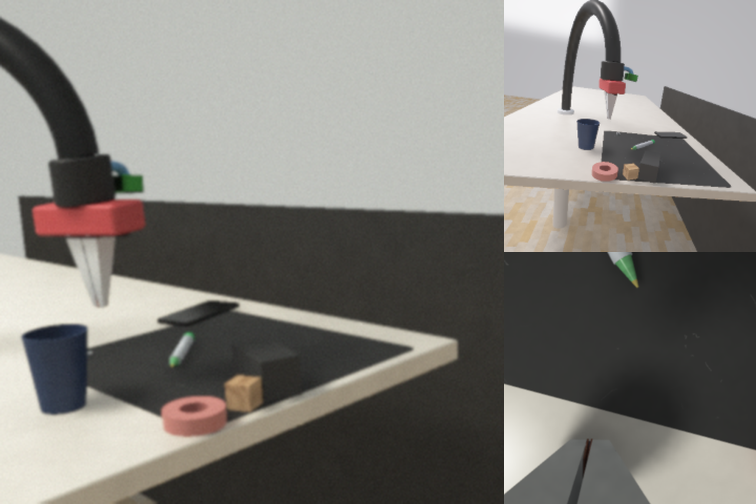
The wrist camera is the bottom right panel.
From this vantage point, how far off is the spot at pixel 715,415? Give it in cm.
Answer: 25.9 cm.
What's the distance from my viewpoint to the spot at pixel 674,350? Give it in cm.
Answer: 24.7 cm.
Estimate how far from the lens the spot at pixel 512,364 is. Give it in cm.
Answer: 23.8 cm.
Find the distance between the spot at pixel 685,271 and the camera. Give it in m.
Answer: 0.237 m.
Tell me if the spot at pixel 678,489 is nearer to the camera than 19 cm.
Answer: Nope.
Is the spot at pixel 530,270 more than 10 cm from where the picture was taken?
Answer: Yep.
